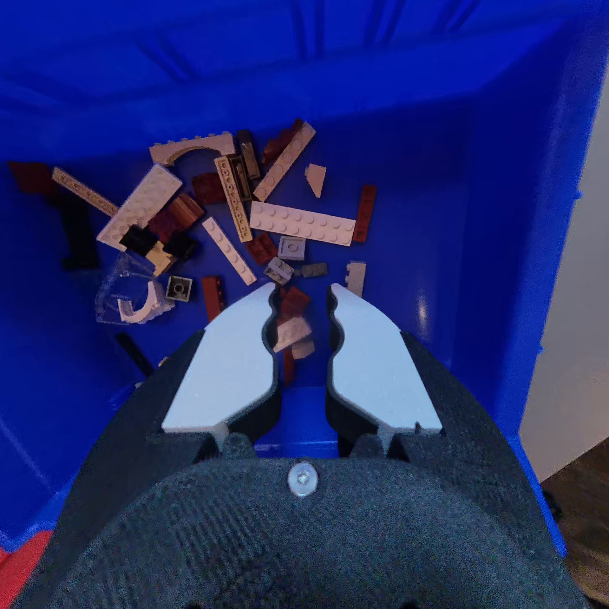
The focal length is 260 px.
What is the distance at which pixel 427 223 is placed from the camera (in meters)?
0.157

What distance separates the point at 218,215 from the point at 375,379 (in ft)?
0.462

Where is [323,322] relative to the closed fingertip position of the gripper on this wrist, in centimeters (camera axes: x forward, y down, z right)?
(4.3, 2.2, 1.4)

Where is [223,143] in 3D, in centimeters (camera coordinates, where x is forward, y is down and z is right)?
(14.0, -8.9, -4.4)

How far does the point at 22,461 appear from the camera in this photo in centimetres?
14.5

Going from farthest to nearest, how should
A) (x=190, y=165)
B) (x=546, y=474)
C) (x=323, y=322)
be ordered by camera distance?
(x=546, y=474), (x=323, y=322), (x=190, y=165)

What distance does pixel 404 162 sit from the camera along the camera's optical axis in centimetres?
14.5

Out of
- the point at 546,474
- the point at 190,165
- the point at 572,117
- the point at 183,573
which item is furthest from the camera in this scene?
the point at 546,474

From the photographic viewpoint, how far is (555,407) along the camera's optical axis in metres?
0.203

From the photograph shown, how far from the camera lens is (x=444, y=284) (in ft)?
0.559

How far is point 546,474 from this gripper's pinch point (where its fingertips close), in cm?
28.4

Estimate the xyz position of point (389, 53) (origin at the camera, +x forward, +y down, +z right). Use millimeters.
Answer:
(94, -93, 32)

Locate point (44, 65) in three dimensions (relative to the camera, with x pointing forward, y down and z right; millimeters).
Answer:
(81, -76, -83)

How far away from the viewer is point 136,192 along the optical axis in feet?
0.491

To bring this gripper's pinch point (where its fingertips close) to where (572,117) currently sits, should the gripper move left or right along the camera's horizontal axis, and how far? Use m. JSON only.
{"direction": "right", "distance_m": 0.101}

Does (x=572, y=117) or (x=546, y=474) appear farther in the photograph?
(x=546, y=474)

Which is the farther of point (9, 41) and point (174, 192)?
point (174, 192)

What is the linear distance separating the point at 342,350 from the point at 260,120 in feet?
0.411

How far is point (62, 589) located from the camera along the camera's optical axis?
0.122ft

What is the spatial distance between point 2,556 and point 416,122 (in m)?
0.473

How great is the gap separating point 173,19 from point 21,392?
196 mm

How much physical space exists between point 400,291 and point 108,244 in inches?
7.66

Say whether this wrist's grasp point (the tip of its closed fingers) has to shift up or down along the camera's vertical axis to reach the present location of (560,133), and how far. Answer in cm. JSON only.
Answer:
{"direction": "up", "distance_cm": 5.7}

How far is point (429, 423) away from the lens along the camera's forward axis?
0.210ft

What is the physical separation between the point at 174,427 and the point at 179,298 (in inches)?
5.18

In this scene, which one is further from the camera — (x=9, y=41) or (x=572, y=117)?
(x=572, y=117)

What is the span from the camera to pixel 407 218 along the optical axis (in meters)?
0.157
